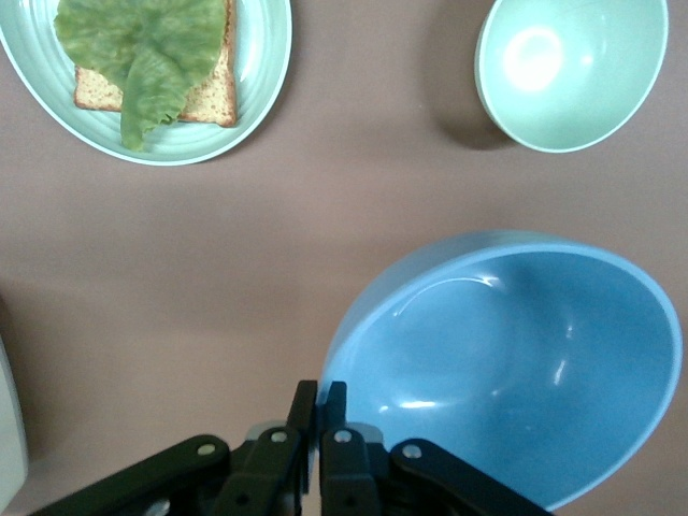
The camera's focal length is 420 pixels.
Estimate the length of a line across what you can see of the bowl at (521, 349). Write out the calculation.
Real span ≈ 11.8 cm
Opposite edges: (358, 296), (664, 413)
Span in pixels = √((664 - 358)² + (413 - 296)²) = 328 px
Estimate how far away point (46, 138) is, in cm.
33.0
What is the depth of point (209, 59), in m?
0.29
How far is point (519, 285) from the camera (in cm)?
18.2
